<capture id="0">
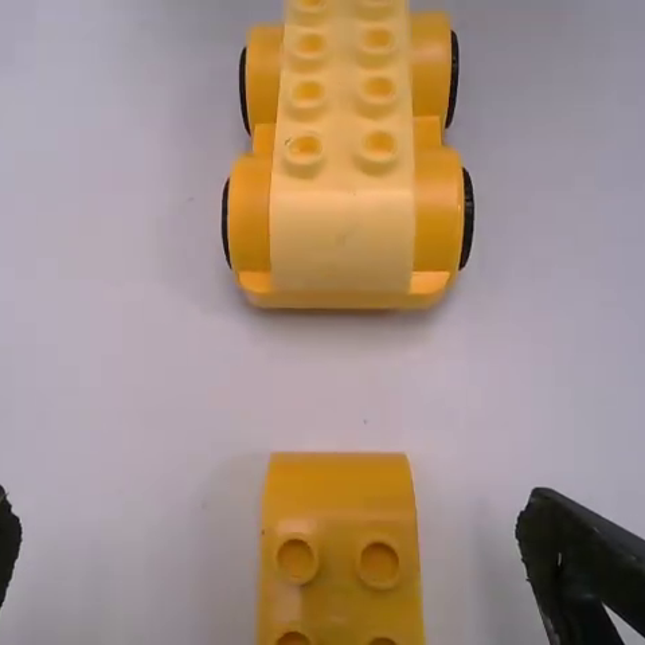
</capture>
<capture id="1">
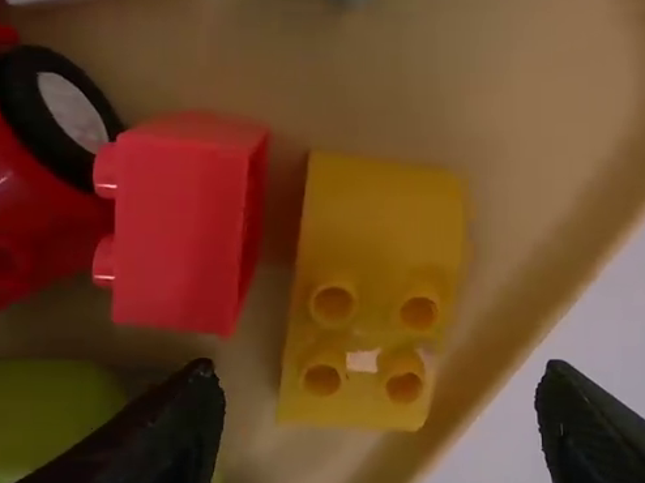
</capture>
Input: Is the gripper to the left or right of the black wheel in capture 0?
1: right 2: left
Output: 2
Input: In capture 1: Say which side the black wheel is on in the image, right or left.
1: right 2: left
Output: 2
